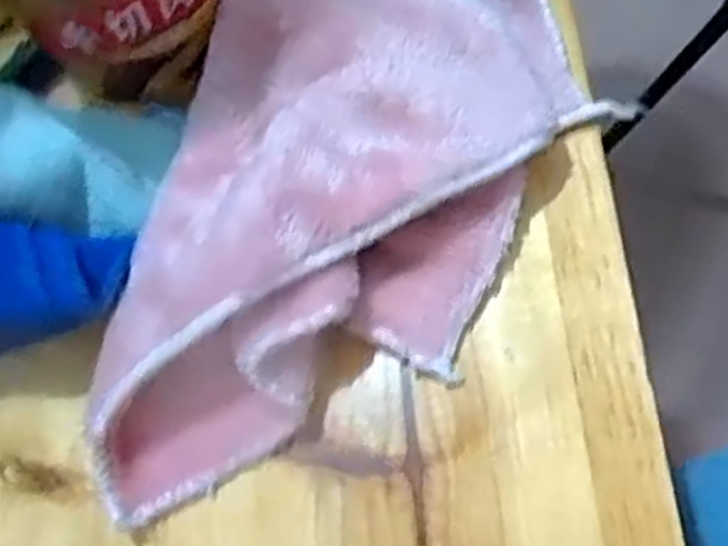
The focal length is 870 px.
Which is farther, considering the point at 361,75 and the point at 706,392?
the point at 706,392

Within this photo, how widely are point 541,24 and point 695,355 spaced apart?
0.558 metres

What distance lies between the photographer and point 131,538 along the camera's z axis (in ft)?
1.018

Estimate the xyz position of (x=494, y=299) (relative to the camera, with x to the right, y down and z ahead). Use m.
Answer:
(0.048, 0.010, 0.315)

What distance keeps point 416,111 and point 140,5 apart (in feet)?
0.329

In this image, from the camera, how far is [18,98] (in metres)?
0.325

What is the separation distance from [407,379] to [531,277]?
0.194ft

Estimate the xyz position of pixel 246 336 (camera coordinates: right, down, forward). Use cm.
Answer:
(-3.8, 2.1, 29.2)

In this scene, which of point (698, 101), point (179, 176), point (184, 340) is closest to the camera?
point (184, 340)

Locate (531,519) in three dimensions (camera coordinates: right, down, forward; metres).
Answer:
(0.056, 0.082, 0.287)

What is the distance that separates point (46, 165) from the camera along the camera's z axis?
0.318 meters

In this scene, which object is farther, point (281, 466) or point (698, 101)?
point (698, 101)

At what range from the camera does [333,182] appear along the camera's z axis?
298 millimetres

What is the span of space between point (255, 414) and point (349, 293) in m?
0.053

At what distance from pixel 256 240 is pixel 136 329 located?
0.159ft

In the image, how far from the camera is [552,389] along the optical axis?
0.985 ft

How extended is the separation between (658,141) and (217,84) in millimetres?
690

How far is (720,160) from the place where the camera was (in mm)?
897

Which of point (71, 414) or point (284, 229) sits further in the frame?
point (71, 414)

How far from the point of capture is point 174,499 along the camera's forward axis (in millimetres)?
308

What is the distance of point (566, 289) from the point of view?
0.311m

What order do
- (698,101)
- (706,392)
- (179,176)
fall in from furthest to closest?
(698,101)
(706,392)
(179,176)

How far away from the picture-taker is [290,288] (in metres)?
0.296
